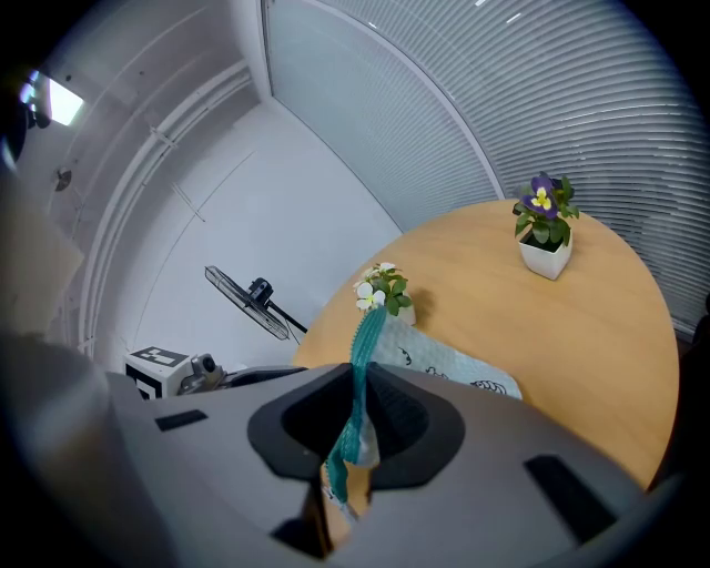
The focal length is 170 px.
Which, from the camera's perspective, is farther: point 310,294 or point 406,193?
point 310,294

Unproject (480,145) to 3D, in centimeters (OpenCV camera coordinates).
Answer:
(50.6, -54.3, 48.2)

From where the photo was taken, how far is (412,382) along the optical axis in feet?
0.249

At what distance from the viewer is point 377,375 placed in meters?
0.087

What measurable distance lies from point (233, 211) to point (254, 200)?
24.7cm

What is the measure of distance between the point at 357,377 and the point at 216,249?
76.97 inches

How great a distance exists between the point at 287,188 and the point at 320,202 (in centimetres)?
34.2

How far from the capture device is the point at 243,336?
156.1 cm

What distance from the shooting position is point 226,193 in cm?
131.8

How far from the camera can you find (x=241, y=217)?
138.7 cm

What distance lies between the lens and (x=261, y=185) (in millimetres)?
1360

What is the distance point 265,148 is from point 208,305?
1.746m

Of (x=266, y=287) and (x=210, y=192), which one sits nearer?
(x=266, y=287)

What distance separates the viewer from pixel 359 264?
163.0cm

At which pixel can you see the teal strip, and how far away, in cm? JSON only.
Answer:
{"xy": [358, 377], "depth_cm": 10.1}

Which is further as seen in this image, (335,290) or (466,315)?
(335,290)

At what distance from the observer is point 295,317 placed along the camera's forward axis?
162.3 cm

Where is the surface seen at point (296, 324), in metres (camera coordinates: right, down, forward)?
(-0.467, 0.355, 1.237)
